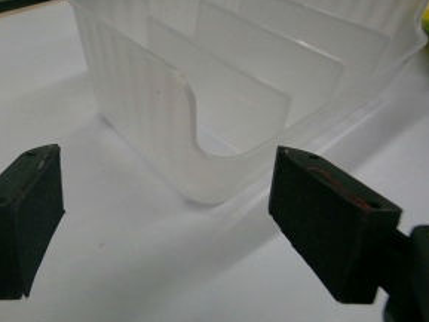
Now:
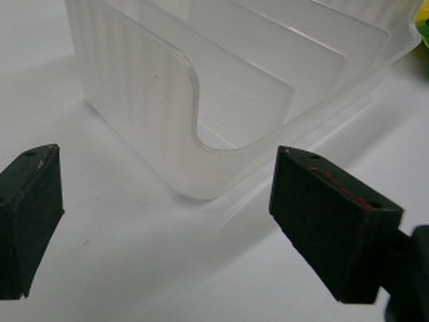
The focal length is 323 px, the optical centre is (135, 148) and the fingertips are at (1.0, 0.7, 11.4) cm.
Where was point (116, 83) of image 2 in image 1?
[125, 98]
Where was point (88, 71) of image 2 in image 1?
[101, 87]
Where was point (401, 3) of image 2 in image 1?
[406, 6]
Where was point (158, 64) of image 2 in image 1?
[159, 81]
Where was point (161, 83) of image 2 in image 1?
[163, 98]
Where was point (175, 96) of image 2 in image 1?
[176, 109]
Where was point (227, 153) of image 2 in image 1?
[229, 159]
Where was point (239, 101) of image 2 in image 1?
[242, 110]
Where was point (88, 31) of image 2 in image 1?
[99, 52]
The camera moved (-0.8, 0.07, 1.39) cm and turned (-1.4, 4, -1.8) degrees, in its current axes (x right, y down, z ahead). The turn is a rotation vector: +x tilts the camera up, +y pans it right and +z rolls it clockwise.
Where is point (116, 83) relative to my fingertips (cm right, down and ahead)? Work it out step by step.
Match in image 1: (125, 98)
Lens distortion: small
Corrected for the turn = (125, 98) rotated by (1.4, -4, 1.8) degrees = (104, 89)
Disparity in x = 104 - 116 = -12 px
Pixels from centre = 104 - 135 = -31 px
Depth = (focal length × move right - pixels from centre × move ahead) / disparity = (323 × (-0.8) - (-31) × 1.39) / (-12) = (-258.4 - (-43.09)) / (-12) = -215.31 / (-12) = 17.9 cm
Right of the camera = (x - centre x) × depth / focal length = (116 - 135) × 17.9 / 323 = -1.1 cm
Down from the camera = (y - centre y) × depth / focal length = (83 - 148) × 17.9 / 323 = -3.6 cm
From the fingertips = (right, down, depth) - fingertips = (-1.1, -3.6, 17.9) - (1.0, 0.7, 11.4) = (-2.1, -4.3, 6.5) cm
Between the fingers? no
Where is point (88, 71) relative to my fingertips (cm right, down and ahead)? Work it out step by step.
Match in image 1: (101, 87)
Lens distortion: small
Corrected for the turn = (101, 87) rotated by (1.4, -4, 1.8) degrees = (80, 77)
Disparity in x = 80 - 88 = -8 px, too small to triangulate
Estimated depth ≈ 21.5 cm
Right of the camera = (x - centre x) × depth / focal length = (88 - 135) × 21.5 / 323 = -3.1 cm
Down from the camera = (y - centre y) × depth / focal length = (71 - 148) × 21.5 / 323 = -5.1 cm
From the fingertips = (right, down, depth) - fingertips = (-3.1, -5.1, 21.5) - (1.0, 0.7, 11.4) = (-4.1, -5.8, 10.1) cm
Between the fingers? no
